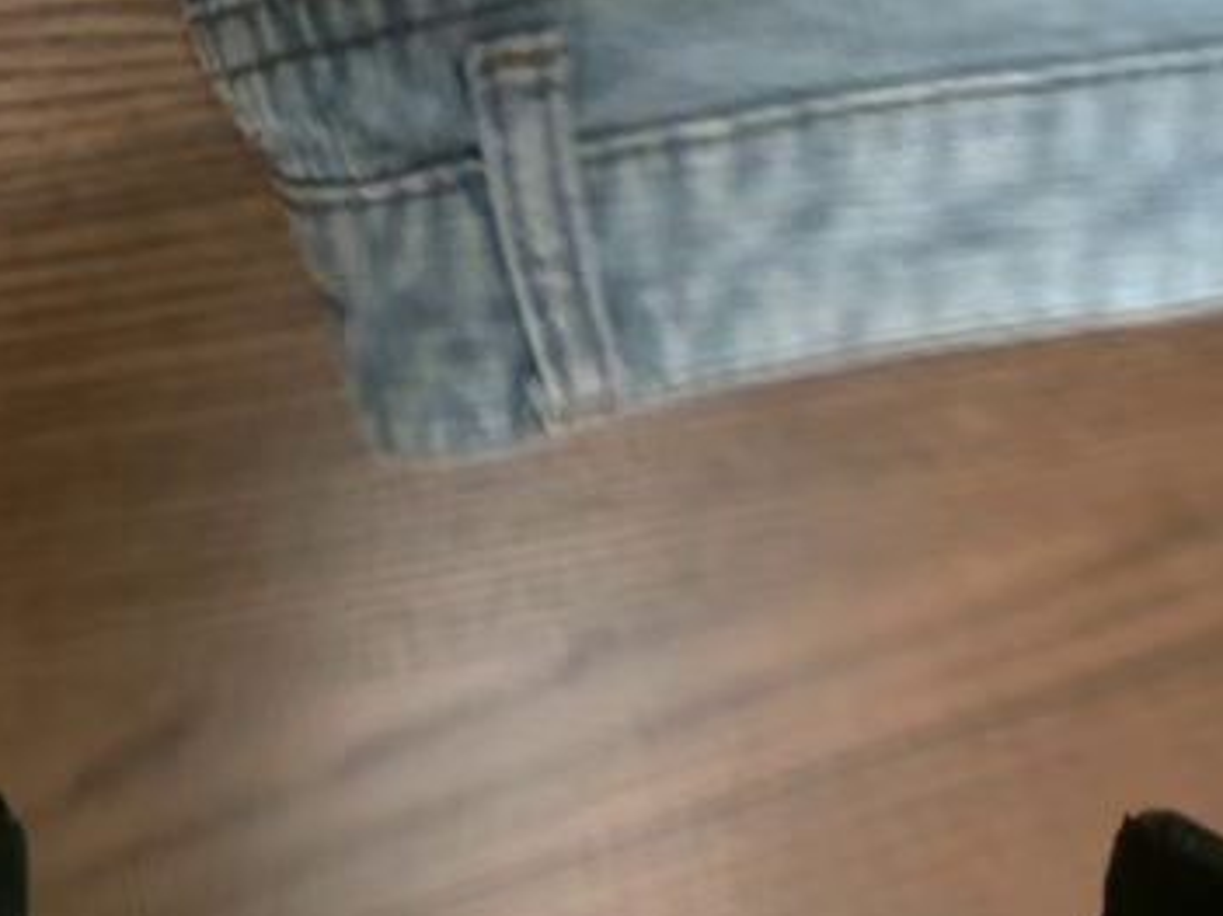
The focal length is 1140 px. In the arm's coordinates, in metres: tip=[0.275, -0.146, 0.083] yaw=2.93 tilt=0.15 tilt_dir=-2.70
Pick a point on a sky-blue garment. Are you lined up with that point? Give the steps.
Sky-blue garment: at (726, 102)
Spot straight below the gripper: (499, 468)
Gap right in the image ≈ 0.030 m
Gap up in the image ≈ 0.057 m
Image right, in the arm's axes = (cos(yaw), sin(yaw)) = (cos(2.93), sin(2.93)) = (-0.978, 0.210)
Image up, in the arm's axes = (-sin(yaw), cos(yaw)) = (-0.210, -0.978)
Move = gap right × image right + gap up × image up = 0.030 × (-0.978, 0.210) + 0.057 × (-0.210, -0.978) = (-0.041, -0.049) m
New position = tip + move = (0.275, -0.146) + (-0.041, -0.049) = (0.234, -0.195) m
Length of the move = √((-0.041)² + (-0.049)²) = 0.064 m
Lined up (within 0.02 m)? 0.064 ≥ 0.02, so no
